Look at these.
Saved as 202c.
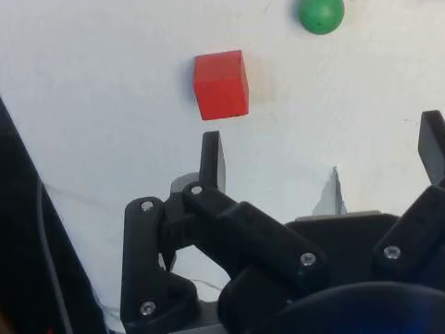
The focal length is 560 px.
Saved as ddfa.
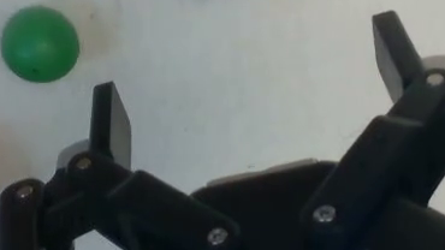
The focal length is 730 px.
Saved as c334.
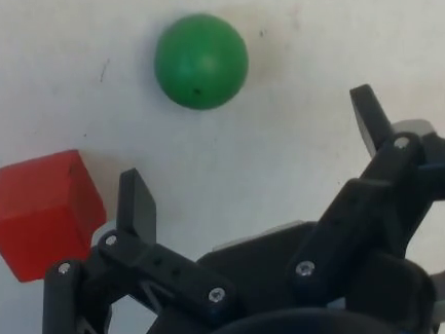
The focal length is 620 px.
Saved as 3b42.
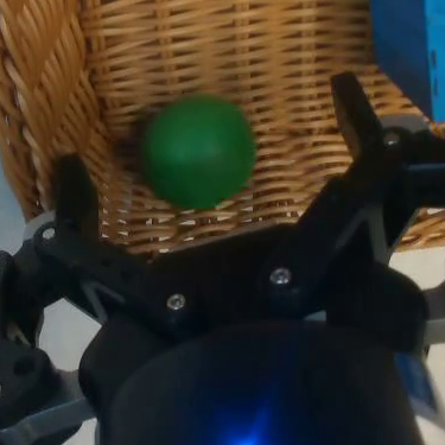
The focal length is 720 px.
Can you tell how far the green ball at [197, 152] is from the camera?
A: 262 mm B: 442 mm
A

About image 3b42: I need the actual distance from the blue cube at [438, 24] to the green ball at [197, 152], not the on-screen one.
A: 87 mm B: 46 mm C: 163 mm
A

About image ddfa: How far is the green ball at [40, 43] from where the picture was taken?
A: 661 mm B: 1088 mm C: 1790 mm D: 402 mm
D

